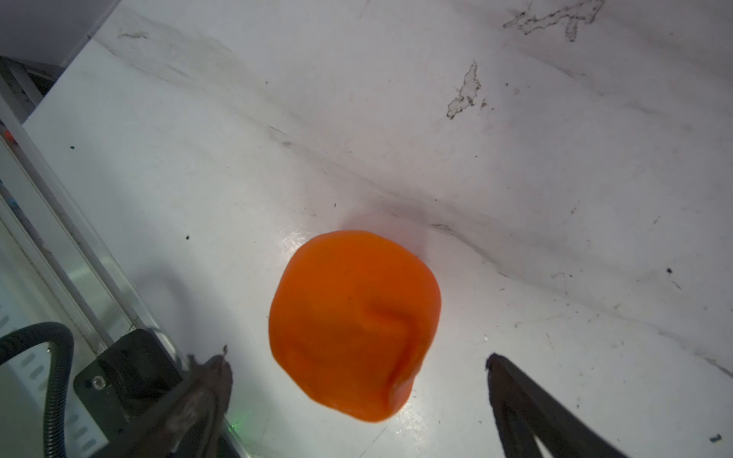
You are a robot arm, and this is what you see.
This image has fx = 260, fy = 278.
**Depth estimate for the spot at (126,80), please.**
Estimated at 16.6 cm.

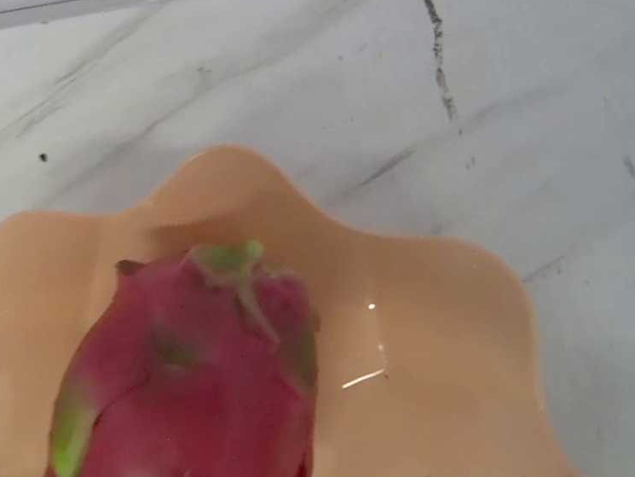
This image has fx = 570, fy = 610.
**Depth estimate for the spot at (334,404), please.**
Estimated at 24.2 cm.

